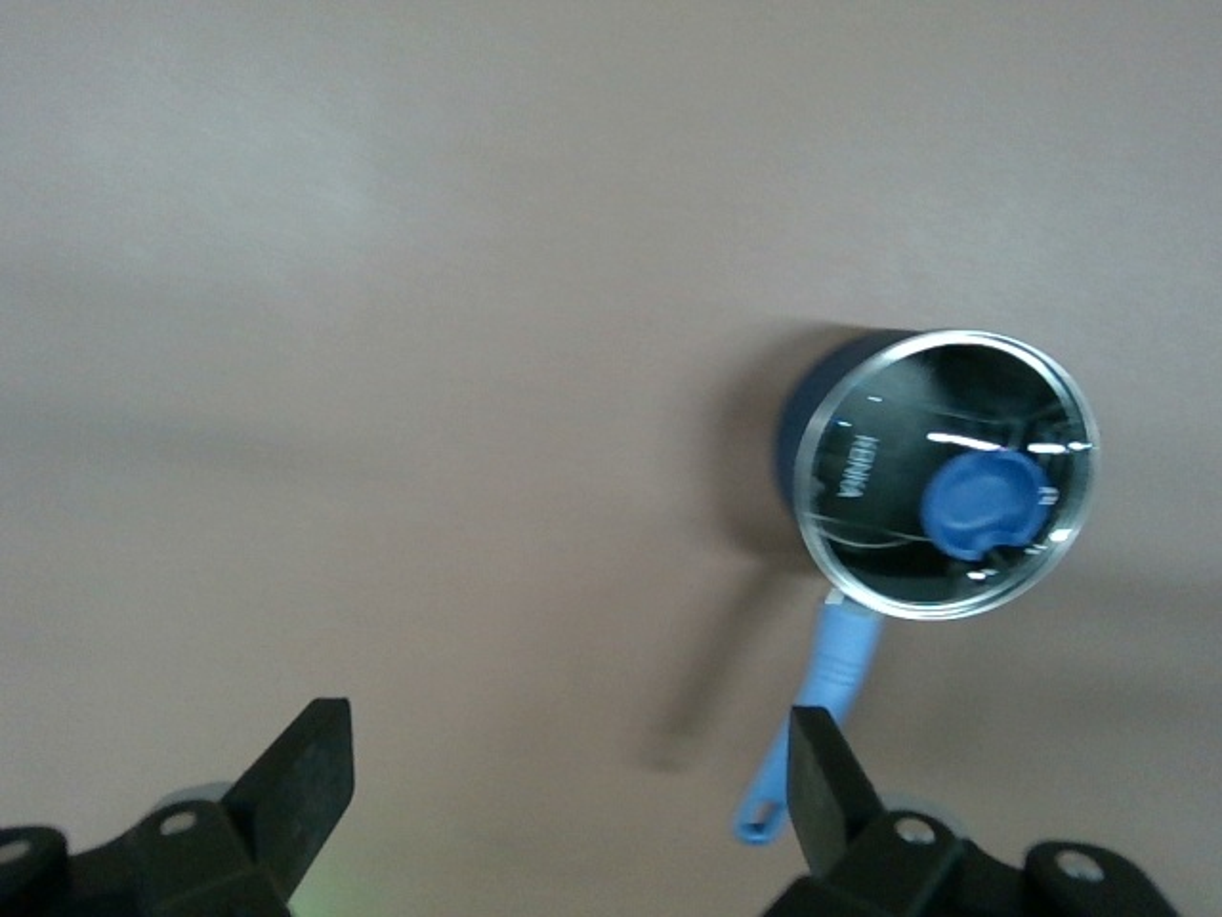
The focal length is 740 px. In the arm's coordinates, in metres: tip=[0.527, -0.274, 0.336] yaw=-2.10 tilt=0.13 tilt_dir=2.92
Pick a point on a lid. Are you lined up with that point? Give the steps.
Lid: pixel (936, 516)
Where the gripper would land: (581, 451)
Error right in the picture ≈ 0.193 m
Error up in the picture ≈ -0.018 m
Picture right, in the arm's axes = (cos(yaw), sin(yaw)) = (cos(-2.10), sin(-2.10)) = (-0.505, -0.863)
Picture up, in the arm's axes = (-sin(yaw), cos(yaw)) = (0.863, -0.505)
Move = error right × picture right + error up × picture up = 0.193 × (-0.505, -0.863) + (-0.018) × (0.863, -0.505) = (-0.113, -0.157) m
Goal = tip + move = (0.527, -0.274) + (-0.113, -0.157) = (0.414, -0.431) m
Length of the move = √((-0.113)² + (-0.157)²) = 0.193 m
Lined up (within 0.02 m)? 0.193 ≥ 0.02, so no
